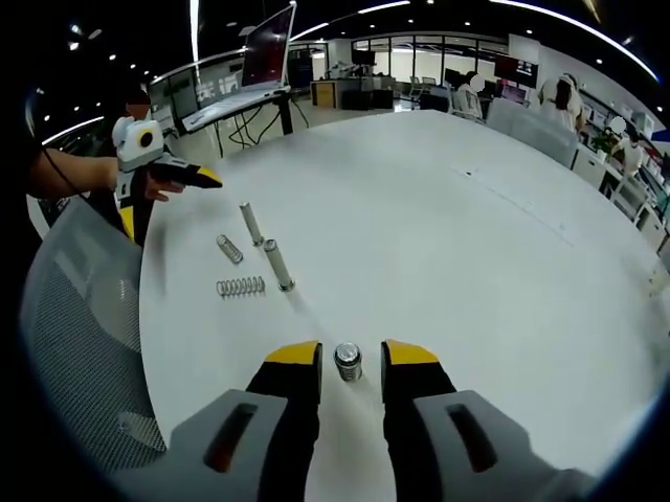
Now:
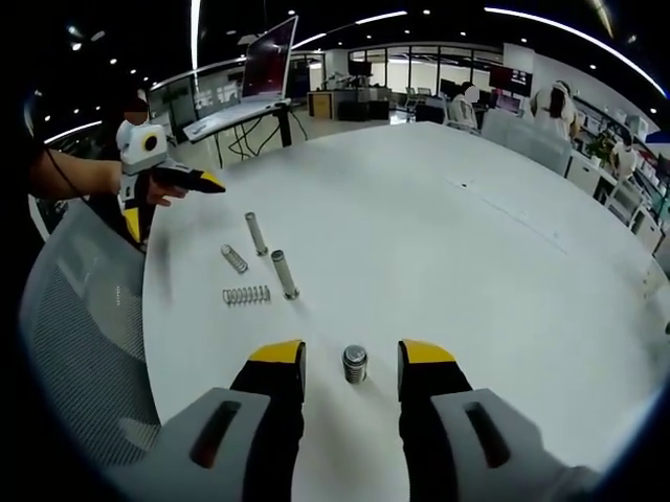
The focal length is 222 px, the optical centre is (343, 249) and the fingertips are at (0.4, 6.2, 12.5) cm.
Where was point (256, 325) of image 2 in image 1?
[250, 318]
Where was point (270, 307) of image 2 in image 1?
[264, 299]
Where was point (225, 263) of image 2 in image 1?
[220, 253]
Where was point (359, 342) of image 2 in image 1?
[352, 340]
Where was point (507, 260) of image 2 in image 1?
[512, 253]
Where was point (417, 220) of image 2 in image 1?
[419, 209]
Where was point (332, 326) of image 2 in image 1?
[329, 319]
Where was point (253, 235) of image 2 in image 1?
[249, 226]
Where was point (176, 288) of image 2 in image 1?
[171, 279]
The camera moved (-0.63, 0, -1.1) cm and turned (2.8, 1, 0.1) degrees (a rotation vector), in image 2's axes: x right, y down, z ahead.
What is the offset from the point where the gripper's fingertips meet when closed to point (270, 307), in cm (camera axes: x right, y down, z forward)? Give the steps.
In image 1: (264, 299)
Lens distortion: too large to triangulate
Depth by eye ≈ 21.1 cm
Right of the camera ≈ -7.4 cm
Down from the camera ≈ 6.0 cm
Offset = (right, down, depth) − fingertips = (-7.4, 6.0, 21.1) − (0.4, 6.2, 12.5) = (-7.8, -0.2, 8.6) cm
Would the fingertips close on that exact spot? no
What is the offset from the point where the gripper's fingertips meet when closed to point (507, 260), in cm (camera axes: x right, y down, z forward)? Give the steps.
In image 1: (512, 253)
Lens distortion: too large to triangulate
Depth by eye ≈ 23.9 cm
Right of the camera ≈ 21.9 cm
Down from the camera ≈ 1.6 cm
Offset = (right, down, depth) − fingertips = (21.9, 1.6, 23.9) − (0.4, 6.2, 12.5) = (21.5, -4.6, 11.4) cm
Would the fingertips close on that exact spot? no
